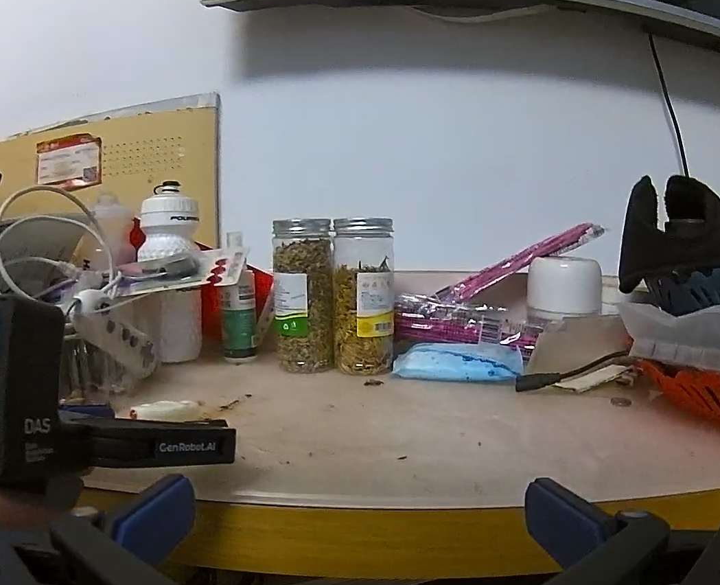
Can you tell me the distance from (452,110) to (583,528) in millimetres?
591

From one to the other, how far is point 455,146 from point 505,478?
45.6 centimetres

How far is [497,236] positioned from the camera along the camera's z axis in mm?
624

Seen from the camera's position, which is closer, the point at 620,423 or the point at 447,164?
the point at 620,423

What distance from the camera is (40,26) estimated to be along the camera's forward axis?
0.612 metres

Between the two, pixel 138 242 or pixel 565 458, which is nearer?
pixel 565 458

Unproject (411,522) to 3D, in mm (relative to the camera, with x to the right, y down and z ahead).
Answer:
(27, 117, 243)

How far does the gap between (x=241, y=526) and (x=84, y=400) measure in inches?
7.74

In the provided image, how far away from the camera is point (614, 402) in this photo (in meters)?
0.375

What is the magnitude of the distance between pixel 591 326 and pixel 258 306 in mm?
337

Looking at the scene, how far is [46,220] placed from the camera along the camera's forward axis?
1.391ft

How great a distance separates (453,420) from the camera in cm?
35.0

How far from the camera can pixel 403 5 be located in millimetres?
582

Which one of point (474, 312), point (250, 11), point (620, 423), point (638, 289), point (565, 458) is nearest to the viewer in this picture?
point (565, 458)

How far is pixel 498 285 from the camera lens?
536 mm

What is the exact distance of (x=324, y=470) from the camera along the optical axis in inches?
10.80

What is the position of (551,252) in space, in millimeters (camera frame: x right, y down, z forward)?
(206, -47, 527)

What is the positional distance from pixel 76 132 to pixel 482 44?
544mm

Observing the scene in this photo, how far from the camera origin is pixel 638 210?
390mm

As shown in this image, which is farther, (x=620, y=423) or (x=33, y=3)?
(x=33, y=3)

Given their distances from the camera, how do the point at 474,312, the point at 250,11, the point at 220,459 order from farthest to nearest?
the point at 250,11 → the point at 474,312 → the point at 220,459

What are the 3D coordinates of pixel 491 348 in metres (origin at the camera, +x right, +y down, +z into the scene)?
(0.124, 0.051, 0.470)

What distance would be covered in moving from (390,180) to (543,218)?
0.650 ft
